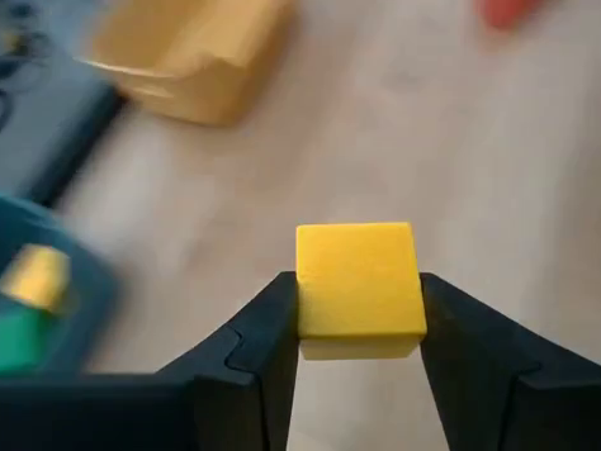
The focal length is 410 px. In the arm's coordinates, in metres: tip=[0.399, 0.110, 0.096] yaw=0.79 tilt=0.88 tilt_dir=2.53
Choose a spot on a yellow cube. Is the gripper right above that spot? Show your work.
Yellow cube: at (359, 280)
Going straight down, the gripper lands at: (356, 298)
Offset right in the picture: about 0.001 m
Offset up in the picture: about 0.000 m
Picture right, in the arm's axes = (cos(yaw), sin(yaw)) = (cos(0.79), sin(0.79)) = (0.704, 0.710)
Picture up, in the arm's axes = (-sin(yaw), cos(yaw)) = (-0.710, 0.704)
Move = offset right * picture right + offset up * picture up = 0.001 * (0.704, 0.710) + 0.000 * (-0.710, 0.704) = (0.001, 0.001) m
Goal = tip + move = (0.399, 0.110) + (0.001, 0.001) = (0.400, 0.111) m
Length of the move = sqrt(0.001^2 + 0.001^2) = 0.001 m
Lined up (within 0.02 m)? 0.001 < 0.02, so yes
